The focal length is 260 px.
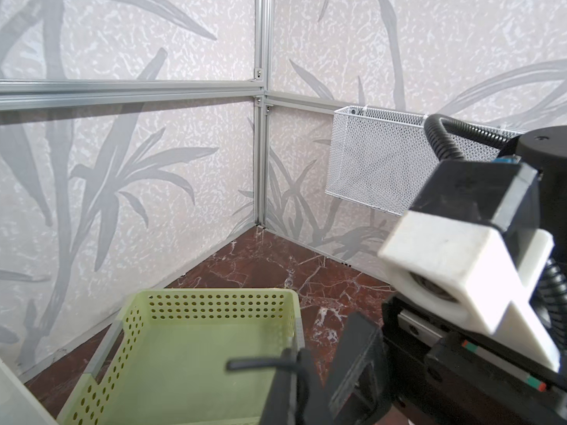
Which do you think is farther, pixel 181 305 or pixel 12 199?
pixel 181 305

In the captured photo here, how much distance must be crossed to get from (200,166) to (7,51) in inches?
13.80

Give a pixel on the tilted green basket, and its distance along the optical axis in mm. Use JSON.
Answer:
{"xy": [208, 301], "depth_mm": 497}

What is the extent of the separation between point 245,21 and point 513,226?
732mm

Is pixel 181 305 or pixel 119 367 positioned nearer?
pixel 119 367

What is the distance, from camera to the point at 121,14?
1.417 feet

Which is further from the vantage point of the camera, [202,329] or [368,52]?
[368,52]

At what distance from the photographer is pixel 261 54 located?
2.258ft

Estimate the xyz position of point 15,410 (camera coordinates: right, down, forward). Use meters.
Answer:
(-0.372, 0.258, 0.381)

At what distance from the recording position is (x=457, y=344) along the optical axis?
0.381ft

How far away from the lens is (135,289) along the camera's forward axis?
59.3cm

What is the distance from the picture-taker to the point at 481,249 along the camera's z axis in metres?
0.064

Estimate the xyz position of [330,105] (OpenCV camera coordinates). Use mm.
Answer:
(116, -242, 626)

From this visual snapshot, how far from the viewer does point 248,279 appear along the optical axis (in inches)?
25.08

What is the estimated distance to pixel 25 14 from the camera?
350 mm

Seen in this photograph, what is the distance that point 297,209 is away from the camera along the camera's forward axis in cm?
82.8

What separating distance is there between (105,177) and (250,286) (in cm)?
35.4

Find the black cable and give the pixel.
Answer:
(252, 363)

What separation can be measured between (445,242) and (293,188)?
0.742 metres
